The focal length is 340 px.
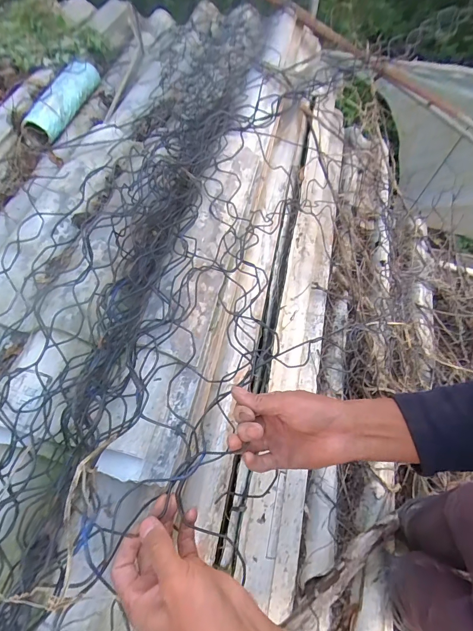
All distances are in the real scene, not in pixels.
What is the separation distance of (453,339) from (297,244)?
0.892 m

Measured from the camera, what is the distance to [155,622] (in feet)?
0.800

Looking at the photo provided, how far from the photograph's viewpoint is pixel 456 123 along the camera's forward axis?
4.060 feet

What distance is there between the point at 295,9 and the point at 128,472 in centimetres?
112.9

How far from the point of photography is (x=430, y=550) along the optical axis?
1.992ft

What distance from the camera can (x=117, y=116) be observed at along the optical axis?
71.1 cm

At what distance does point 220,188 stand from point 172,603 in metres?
0.522

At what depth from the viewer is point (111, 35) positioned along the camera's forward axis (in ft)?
3.236

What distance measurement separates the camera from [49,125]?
0.776 meters

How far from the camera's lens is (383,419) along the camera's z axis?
32.3 cm

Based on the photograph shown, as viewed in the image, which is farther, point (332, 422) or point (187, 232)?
point (187, 232)

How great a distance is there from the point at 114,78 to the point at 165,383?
0.937 metres

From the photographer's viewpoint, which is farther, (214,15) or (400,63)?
(400,63)

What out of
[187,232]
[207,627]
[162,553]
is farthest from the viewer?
[187,232]

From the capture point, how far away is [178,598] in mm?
238

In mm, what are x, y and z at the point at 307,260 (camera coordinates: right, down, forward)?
(179, -138, 867)

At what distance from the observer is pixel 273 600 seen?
638 millimetres

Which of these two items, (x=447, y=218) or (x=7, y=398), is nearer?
(x=7, y=398)

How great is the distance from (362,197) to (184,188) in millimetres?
715

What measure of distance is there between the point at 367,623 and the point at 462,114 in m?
1.542

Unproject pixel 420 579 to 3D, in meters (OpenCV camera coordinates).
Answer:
(0.324, 0.466, 0.589)

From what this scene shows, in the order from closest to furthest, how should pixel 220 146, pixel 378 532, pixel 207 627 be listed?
1. pixel 207 627
2. pixel 220 146
3. pixel 378 532

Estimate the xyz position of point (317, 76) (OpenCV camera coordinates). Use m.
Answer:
(0.247, -0.729, 1.055)
